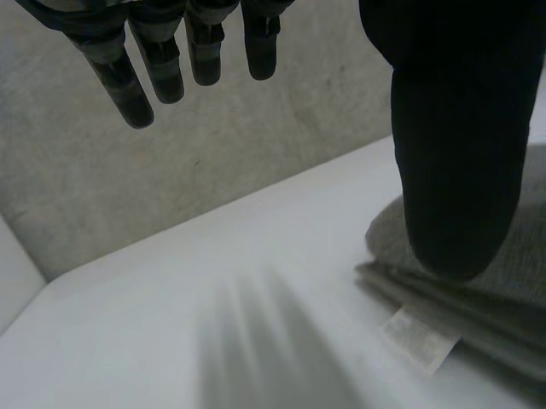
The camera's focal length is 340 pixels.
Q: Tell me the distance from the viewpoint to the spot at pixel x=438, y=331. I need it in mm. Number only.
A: 202
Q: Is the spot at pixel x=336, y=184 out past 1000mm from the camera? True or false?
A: false
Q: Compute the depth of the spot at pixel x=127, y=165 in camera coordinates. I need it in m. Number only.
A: 0.635
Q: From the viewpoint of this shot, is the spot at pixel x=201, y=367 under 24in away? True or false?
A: true
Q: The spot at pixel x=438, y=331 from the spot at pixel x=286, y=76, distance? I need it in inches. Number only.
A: 22.6
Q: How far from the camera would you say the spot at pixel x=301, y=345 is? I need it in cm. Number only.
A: 23.5
